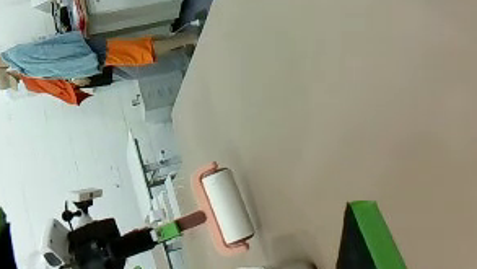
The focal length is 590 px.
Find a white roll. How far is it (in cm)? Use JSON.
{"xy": [222, 191], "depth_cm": 81.7}
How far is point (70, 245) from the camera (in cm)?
85.3
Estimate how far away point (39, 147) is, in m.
4.81
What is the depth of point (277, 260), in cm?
75.1
